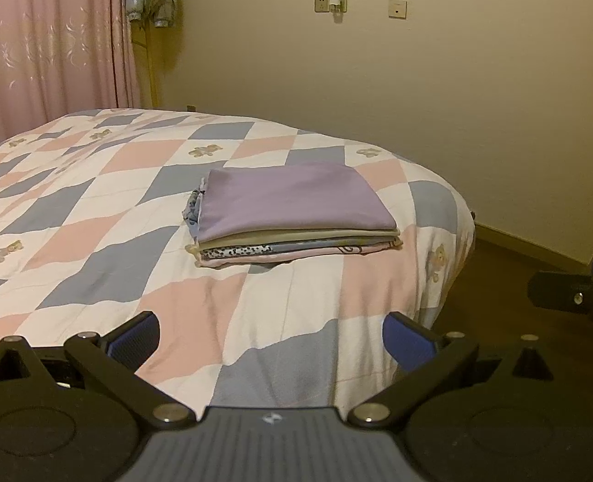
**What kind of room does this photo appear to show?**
It appears to be a bedroom.

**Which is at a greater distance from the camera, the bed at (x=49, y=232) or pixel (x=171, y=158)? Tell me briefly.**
My answer is pixel (x=171, y=158).

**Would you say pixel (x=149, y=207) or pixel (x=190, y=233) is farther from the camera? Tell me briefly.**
I'd go with pixel (x=149, y=207).

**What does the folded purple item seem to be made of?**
It seems to be made of fabric.

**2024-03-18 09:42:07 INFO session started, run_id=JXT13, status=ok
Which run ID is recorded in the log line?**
JXT13

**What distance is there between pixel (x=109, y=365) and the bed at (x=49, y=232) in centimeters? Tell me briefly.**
I'd say 55.6 cm.

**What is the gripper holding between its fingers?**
The gripper isn't holding anything; its fingers are open and empty.

